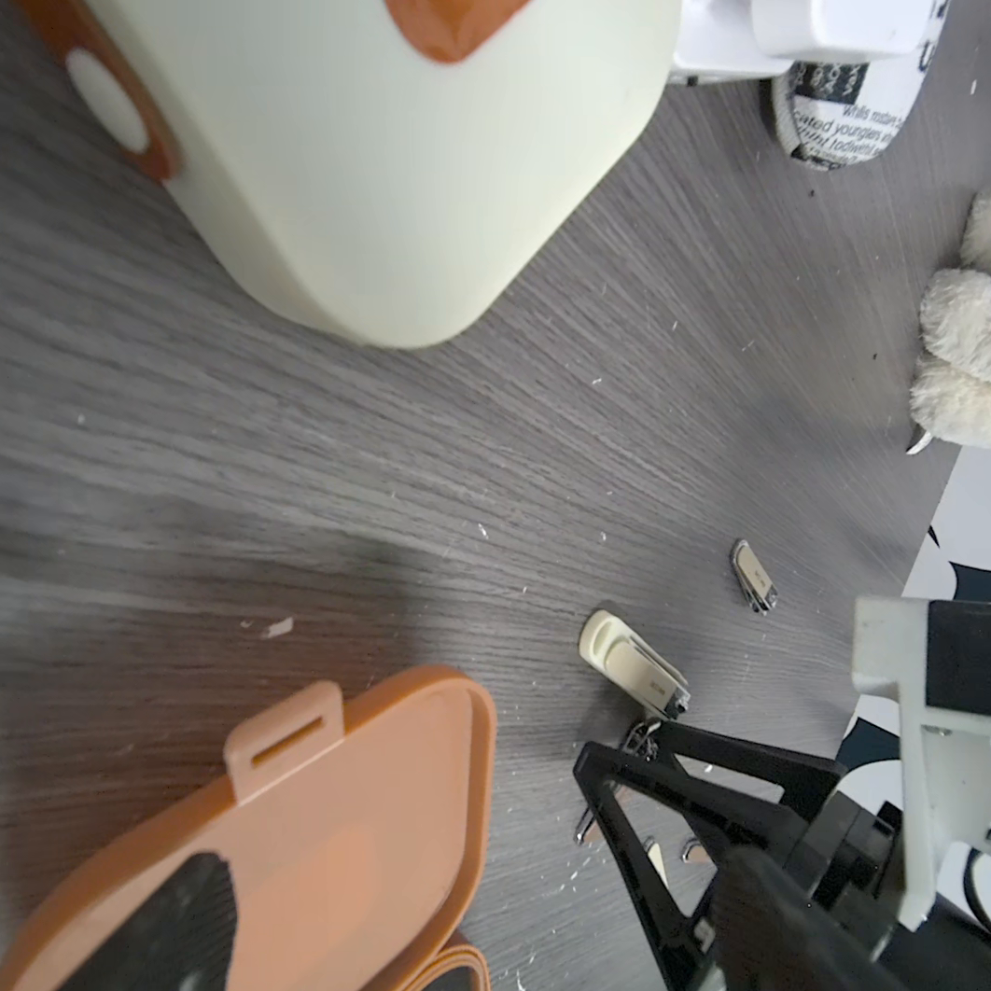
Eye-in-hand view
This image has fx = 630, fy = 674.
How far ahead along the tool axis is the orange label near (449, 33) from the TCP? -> About 5.2 centimeters
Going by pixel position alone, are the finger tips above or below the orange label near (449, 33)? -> Below
